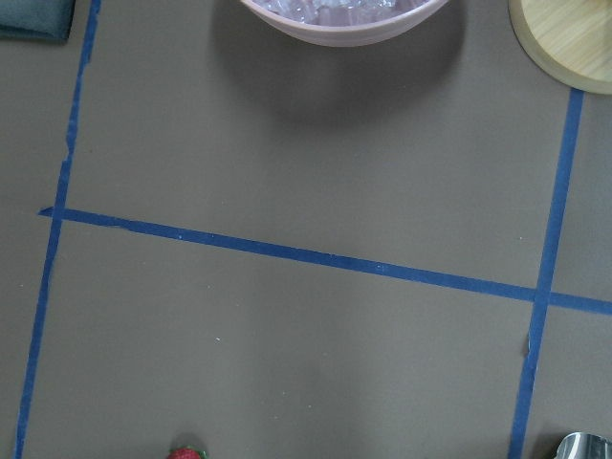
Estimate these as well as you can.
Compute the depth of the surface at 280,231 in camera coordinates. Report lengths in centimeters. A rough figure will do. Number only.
36

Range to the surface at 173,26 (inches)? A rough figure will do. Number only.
15

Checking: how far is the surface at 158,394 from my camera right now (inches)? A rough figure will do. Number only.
15

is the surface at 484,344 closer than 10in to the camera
Nope.

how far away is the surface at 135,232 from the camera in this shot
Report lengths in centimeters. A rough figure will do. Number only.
38

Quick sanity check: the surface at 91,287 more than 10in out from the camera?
Yep.

